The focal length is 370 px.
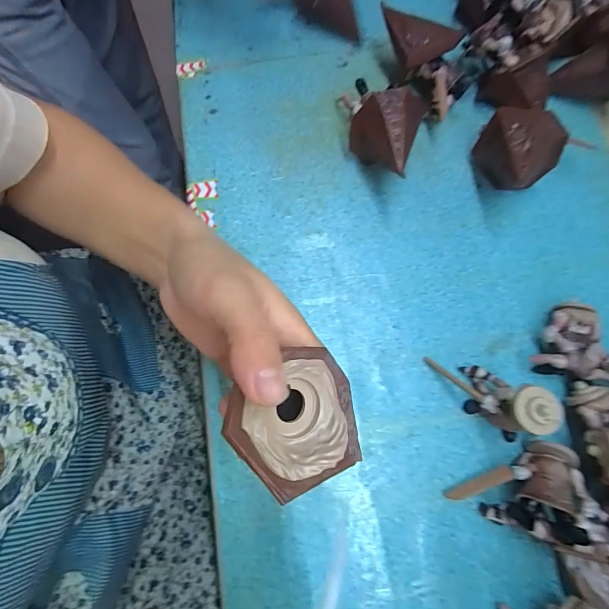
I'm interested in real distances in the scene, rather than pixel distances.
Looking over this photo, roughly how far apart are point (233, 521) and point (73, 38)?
628mm

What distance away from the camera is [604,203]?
0.329m

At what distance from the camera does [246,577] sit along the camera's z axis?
0.244 m

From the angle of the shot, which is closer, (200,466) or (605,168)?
(605,168)

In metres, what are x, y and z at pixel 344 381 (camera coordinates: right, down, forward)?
(0.021, 0.039, 0.197)

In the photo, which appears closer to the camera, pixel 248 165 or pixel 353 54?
pixel 248 165

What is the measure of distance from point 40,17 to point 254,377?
0.557 m

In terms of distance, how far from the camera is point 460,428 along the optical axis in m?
0.270

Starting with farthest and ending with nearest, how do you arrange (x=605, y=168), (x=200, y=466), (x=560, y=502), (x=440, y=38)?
(x=200, y=466) → (x=605, y=168) → (x=440, y=38) → (x=560, y=502)

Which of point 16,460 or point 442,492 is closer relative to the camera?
point 16,460

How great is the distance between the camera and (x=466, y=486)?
0.254 metres

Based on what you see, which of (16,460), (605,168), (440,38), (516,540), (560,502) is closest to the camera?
(16,460)

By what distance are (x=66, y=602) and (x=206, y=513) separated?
0.129 metres

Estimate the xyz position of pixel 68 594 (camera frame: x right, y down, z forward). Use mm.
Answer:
(-196, 238, 323)

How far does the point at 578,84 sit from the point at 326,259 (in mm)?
294

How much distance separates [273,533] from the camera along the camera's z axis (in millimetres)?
250

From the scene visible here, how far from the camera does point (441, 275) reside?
30.0 centimetres

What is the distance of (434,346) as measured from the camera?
0.284m

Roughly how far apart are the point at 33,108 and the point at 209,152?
129 mm

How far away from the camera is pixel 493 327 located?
29.1 cm

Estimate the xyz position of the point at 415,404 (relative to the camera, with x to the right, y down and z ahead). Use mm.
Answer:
(80, 70, 273)

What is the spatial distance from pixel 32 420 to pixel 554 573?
318mm

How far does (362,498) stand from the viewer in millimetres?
256
